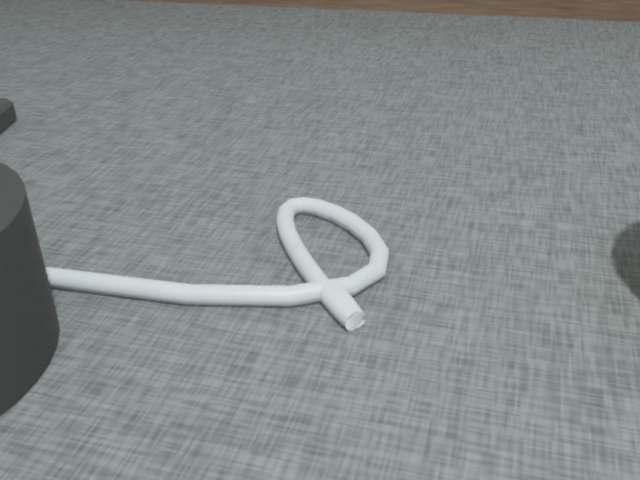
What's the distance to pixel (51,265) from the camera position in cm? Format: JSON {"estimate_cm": 26.0}
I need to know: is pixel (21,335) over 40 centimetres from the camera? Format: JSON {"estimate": false}
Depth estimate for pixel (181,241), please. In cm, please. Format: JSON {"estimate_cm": 27.3}
